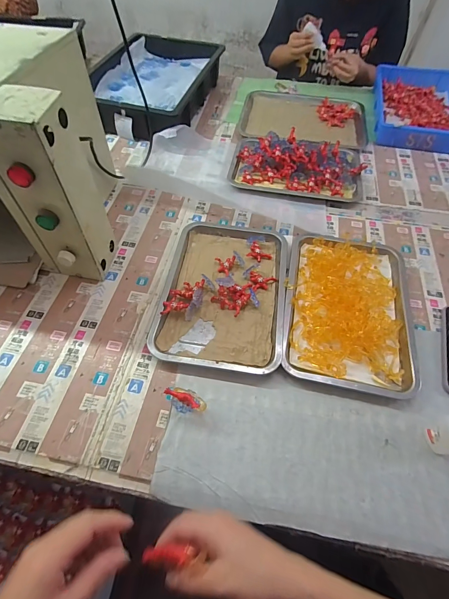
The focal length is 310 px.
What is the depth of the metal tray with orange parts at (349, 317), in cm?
52.8
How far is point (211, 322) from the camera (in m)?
0.537
